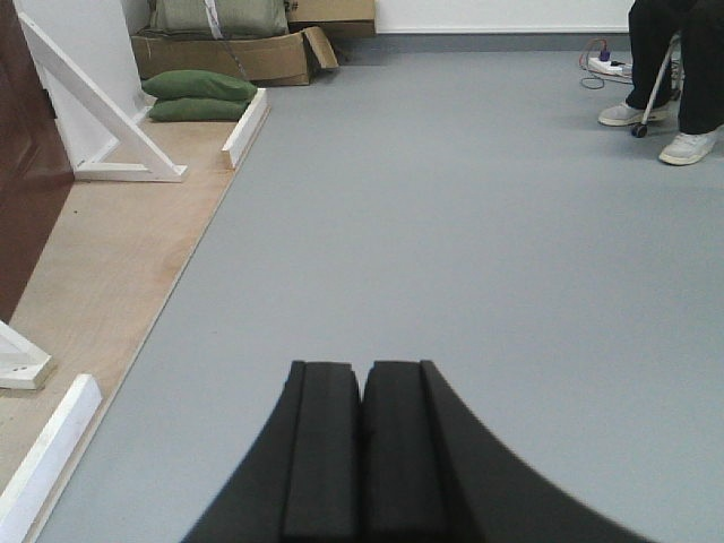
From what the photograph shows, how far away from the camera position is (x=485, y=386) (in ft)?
4.17

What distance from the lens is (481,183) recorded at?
6.699 ft

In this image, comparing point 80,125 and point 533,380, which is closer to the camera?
point 533,380

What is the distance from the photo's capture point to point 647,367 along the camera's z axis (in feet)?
4.29

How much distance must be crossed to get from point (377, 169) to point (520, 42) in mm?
1688

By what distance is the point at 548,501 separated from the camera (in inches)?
3.53

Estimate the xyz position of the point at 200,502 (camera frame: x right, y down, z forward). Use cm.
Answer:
(-30.0, 46.7, 105.5)

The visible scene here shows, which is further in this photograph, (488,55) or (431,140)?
(488,55)

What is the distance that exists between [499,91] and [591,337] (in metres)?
1.74

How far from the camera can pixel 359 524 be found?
9.6 cm

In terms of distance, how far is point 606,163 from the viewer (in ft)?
7.04

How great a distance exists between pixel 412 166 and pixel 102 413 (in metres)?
1.38

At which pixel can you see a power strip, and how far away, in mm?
(605, 65), 3001 mm

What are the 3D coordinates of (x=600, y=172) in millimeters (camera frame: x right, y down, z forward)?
(882, -300, 2087)

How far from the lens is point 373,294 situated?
5.073 ft

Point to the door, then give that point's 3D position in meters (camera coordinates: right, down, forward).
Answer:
(23,170), at (-0.999, -0.246, 1.669)

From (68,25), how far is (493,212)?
164.5cm

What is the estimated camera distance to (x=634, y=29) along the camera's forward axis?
88.10 inches

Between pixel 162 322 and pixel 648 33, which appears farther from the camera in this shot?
pixel 648 33
